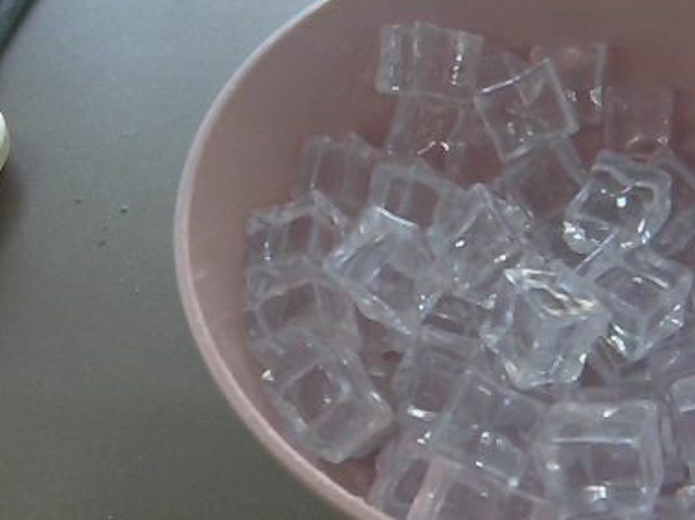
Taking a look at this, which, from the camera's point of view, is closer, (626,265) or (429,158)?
(626,265)

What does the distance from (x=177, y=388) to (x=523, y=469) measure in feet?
0.46

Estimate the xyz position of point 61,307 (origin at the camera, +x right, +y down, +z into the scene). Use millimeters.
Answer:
(-105, 18, 317)

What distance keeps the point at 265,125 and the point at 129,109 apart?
0.17 m

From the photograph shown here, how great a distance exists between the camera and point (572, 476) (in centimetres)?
18.3

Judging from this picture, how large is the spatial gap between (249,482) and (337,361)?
0.08 meters

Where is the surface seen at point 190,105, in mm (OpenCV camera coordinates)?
(-68, -67, 381)

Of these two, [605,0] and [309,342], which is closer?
[309,342]

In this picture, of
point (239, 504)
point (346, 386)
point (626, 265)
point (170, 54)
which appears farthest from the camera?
point (170, 54)

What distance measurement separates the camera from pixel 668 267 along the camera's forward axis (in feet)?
0.73

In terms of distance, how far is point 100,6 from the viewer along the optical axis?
43.9cm

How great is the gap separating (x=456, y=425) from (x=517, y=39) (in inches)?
5.24

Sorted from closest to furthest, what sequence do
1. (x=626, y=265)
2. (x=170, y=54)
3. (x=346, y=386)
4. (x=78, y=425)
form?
(x=346, y=386) → (x=626, y=265) → (x=78, y=425) → (x=170, y=54)

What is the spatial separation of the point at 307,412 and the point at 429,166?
91mm

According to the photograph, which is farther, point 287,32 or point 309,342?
point 287,32

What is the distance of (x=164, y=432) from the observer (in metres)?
0.28

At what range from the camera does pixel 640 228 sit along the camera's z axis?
0.23m

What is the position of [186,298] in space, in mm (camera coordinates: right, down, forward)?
(-34, 8, 182)

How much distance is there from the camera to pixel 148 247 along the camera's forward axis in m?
0.33

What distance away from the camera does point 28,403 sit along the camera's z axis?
0.29 metres

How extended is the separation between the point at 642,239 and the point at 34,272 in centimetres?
22.3

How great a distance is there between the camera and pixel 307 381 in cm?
20.2

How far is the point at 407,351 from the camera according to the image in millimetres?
220
